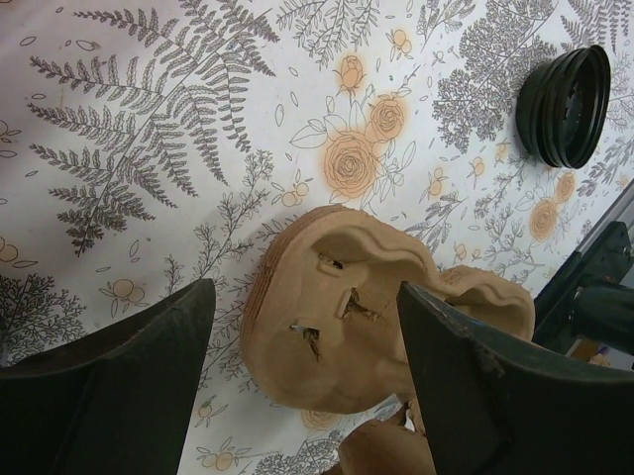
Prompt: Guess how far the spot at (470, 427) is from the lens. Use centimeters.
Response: approx. 8.2 centimeters

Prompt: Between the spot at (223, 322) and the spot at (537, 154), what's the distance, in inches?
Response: approx. 10.8 inches

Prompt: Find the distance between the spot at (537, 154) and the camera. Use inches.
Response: approx. 12.2 inches

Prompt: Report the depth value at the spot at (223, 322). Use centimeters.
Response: approx. 23.3 centimeters

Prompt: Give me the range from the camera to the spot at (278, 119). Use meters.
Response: approx. 0.225 meters

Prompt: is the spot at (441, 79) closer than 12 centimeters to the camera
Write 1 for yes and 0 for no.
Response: 0

